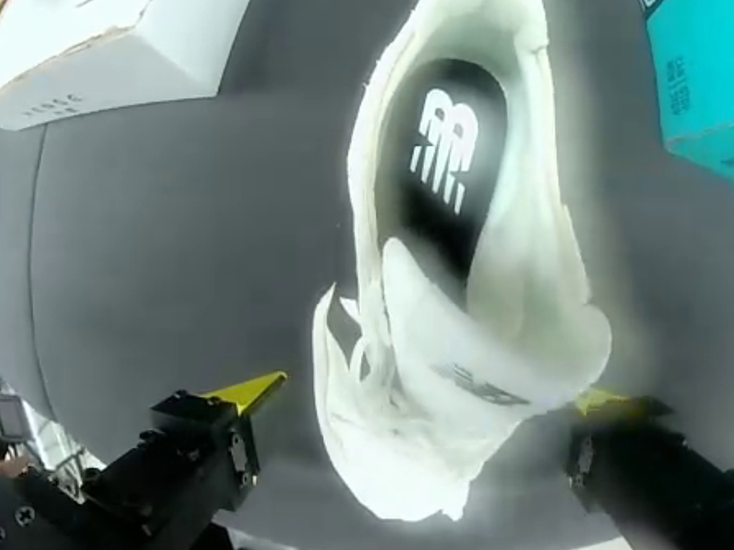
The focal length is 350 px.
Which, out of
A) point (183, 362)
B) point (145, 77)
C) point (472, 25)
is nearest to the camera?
point (472, 25)

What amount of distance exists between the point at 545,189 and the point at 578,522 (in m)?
0.319

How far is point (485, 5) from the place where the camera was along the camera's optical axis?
0.305 feet

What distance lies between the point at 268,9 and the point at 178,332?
0.250 metres

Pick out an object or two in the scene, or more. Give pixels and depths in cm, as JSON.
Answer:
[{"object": "dark insole", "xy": [439, 160], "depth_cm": 15.8}]

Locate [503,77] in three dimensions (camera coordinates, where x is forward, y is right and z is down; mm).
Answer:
(134, 61, -92)

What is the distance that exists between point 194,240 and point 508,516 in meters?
0.327

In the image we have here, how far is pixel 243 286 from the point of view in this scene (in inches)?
8.69

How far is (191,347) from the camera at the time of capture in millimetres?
232

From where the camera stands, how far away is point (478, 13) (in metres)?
0.098

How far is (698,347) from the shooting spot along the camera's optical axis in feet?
0.621

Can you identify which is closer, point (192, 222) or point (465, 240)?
point (465, 240)

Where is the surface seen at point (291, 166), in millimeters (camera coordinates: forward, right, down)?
(208, -49, -67)

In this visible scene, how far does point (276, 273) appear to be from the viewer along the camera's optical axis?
0.217 meters

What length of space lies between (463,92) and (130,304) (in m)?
0.281

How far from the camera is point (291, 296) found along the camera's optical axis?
218 millimetres

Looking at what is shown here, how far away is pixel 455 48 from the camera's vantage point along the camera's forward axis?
0.417ft

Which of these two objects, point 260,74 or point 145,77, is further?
point 260,74
